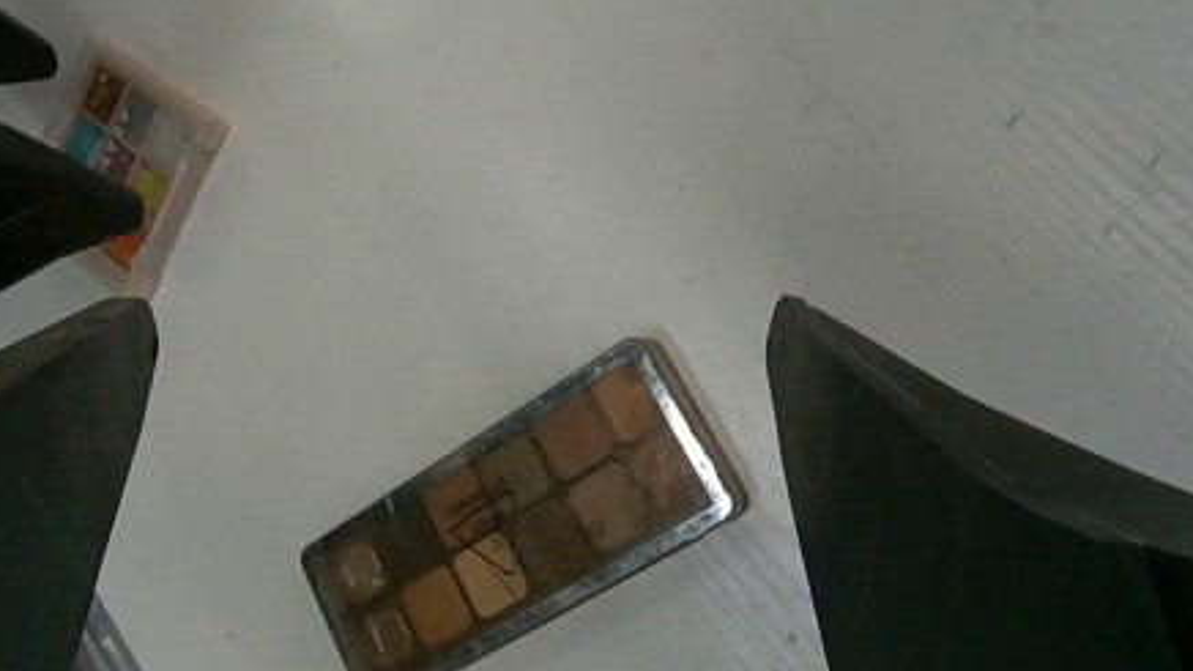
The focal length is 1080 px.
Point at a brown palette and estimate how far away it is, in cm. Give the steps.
Position in the image: (526, 521)
Endpoints: (470, 442), (563, 613)
Size in the image = √((563 - 470)² + (613 - 442)²) = 195 px
True size ≈ 5.2 cm
Depth = focal length · true size / size in the image = 1080 · 5.2 / 195 = 28.8 cm
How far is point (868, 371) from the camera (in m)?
0.115
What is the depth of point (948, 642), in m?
0.092
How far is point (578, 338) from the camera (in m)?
0.297
